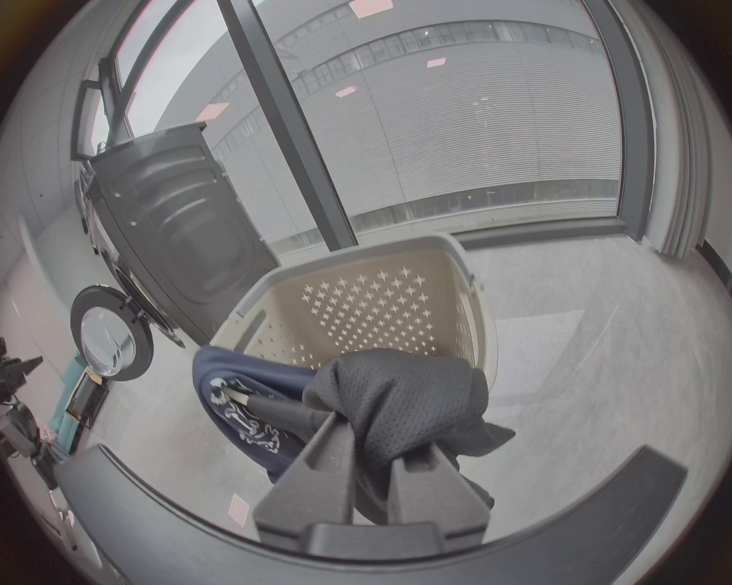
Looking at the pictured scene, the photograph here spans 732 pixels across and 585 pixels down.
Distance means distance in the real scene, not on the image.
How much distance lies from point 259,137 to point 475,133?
0.951 meters

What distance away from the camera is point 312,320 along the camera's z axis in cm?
45.2

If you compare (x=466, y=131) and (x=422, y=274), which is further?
(x=466, y=131)

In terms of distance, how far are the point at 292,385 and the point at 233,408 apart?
0.352ft

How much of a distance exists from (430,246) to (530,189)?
827 mm

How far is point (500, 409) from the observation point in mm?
345

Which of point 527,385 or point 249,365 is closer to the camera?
point 249,365

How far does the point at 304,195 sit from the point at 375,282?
0.618 meters

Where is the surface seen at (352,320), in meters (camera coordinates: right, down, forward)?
(-0.031, 0.064, 0.441)

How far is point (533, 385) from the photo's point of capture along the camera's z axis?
34.9 cm

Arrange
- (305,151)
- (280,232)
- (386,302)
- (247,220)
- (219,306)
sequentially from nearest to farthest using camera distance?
(386,302) < (219,306) < (247,220) < (305,151) < (280,232)

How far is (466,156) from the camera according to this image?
2.145 ft

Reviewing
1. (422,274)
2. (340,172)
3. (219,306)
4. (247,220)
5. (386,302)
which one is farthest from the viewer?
(340,172)

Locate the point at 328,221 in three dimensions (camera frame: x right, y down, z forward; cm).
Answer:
(-16.3, -30.5, 81.8)

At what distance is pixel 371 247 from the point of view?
316 millimetres

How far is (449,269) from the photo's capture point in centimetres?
27.3

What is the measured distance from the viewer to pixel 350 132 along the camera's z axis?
68.2cm

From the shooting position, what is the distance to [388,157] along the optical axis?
73.0 cm

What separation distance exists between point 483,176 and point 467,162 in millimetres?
96

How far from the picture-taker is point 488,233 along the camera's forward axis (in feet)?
2.629

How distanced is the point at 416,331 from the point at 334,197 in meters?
0.742

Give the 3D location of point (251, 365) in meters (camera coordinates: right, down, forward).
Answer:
(-0.178, 0.114, 0.269)
